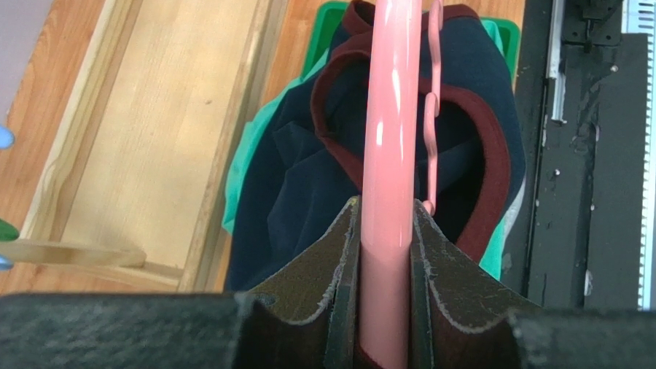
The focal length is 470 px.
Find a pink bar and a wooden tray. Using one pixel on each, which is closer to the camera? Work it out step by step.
Pink bar: at (393, 105), depth ≈ 11.0 cm
Wooden tray: at (167, 83), depth ≈ 65.2 cm
Depths: 11.0 < 65.2
Answer: pink bar
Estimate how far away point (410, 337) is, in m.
0.10
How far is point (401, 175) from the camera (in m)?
0.11
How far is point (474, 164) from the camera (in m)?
0.27
